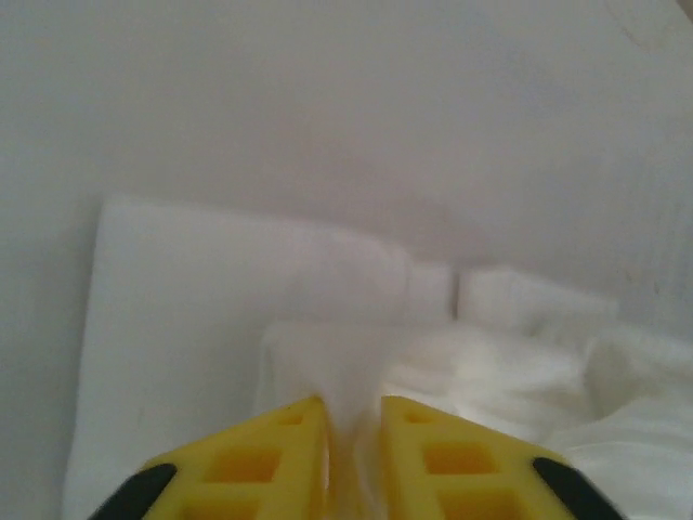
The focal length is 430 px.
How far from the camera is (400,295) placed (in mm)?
190

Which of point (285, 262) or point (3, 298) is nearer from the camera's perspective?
point (3, 298)

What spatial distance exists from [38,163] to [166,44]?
55mm

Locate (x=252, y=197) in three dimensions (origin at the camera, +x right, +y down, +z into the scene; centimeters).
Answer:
(-3.4, -2.3, 15.6)

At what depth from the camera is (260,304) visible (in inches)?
6.17

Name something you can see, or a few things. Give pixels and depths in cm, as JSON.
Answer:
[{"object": "inside-out t-shirt", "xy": [509, 358], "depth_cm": 18.0}]

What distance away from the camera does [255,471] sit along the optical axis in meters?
0.073

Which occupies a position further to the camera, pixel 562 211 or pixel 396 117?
pixel 562 211

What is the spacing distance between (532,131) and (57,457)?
0.256 meters

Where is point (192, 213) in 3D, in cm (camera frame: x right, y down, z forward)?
(-5.3, -1.5, 14.5)

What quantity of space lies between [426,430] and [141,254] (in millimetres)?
106

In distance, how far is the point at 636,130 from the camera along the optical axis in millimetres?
296

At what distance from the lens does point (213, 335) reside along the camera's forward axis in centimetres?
14.8

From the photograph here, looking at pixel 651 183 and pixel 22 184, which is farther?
pixel 651 183

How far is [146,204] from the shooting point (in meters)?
0.138

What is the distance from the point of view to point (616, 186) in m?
0.283

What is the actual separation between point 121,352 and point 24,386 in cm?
2.6

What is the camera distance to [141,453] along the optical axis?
5.35 inches
